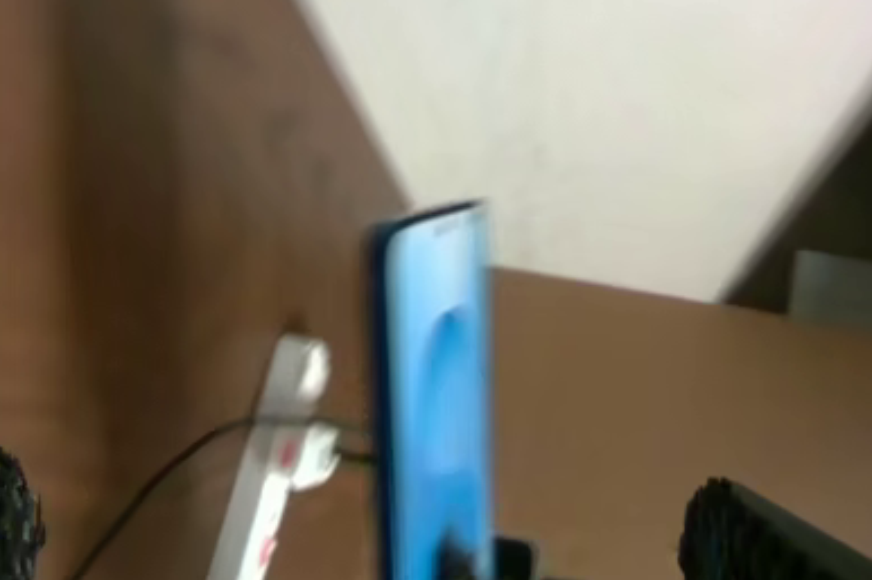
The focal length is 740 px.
In this image, the phone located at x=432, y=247 sits on the gripper's right.
The approach-axis offset between the TCP and the phone is 10 cm.
